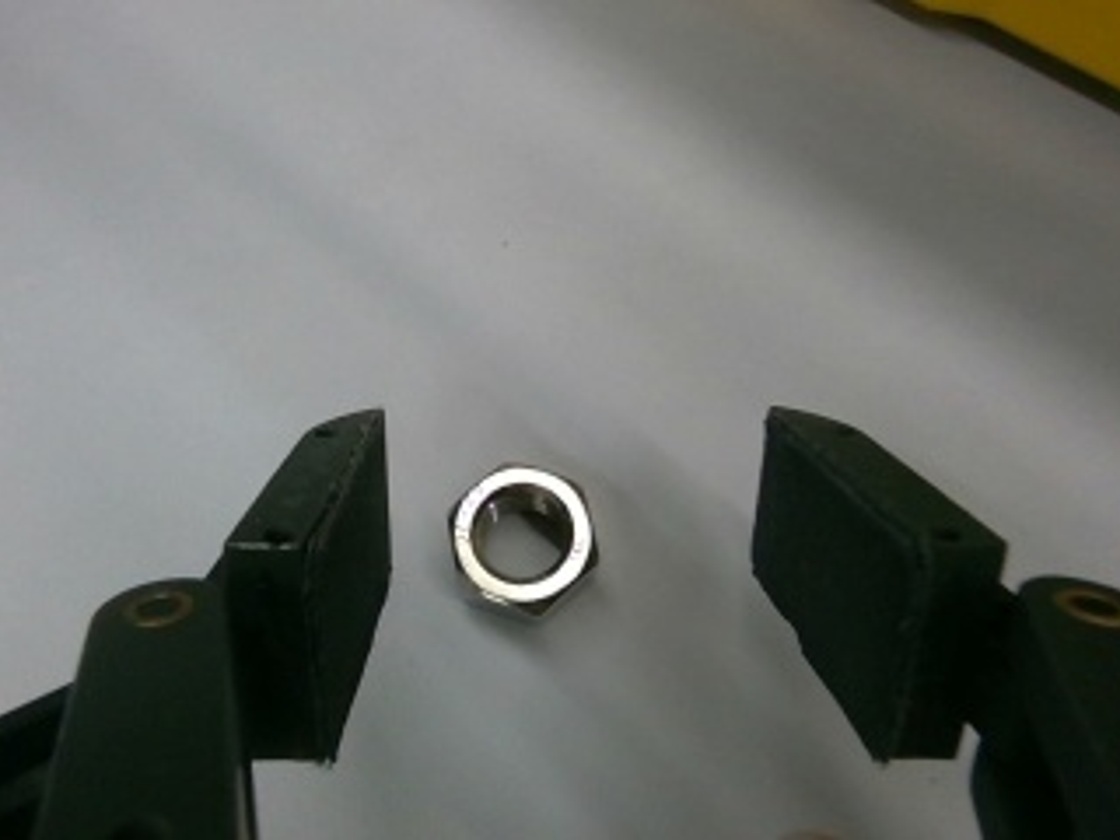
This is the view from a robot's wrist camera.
The width of the small steel hex nut at (523, 491) is 22mm.
The distance between the lens and the small steel hex nut at (523, 491) is 119mm.
